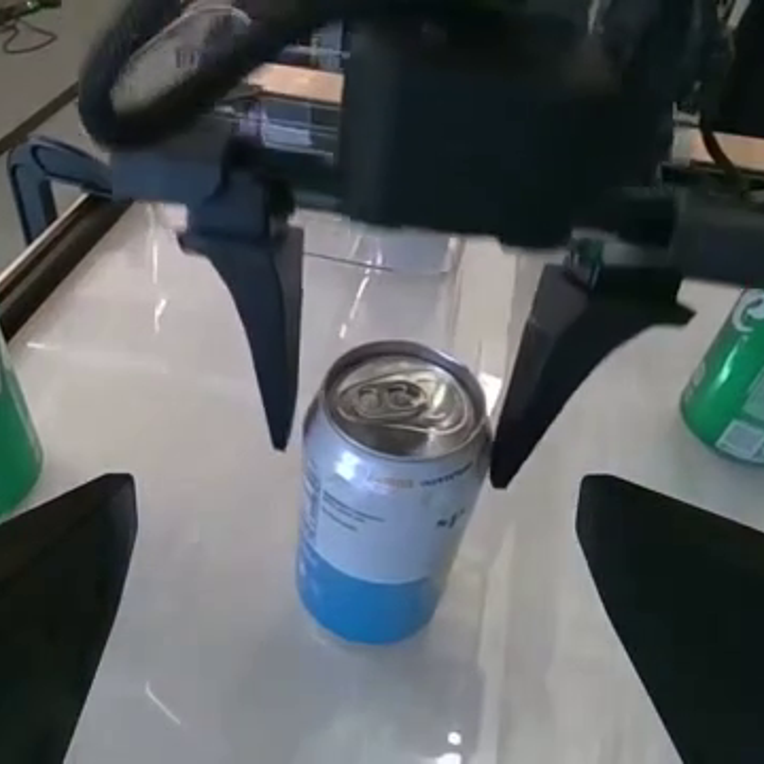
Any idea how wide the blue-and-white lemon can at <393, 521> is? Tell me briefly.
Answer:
Around 5.8 centimeters, I'd say.
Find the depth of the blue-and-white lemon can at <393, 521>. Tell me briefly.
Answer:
22.1 centimeters.
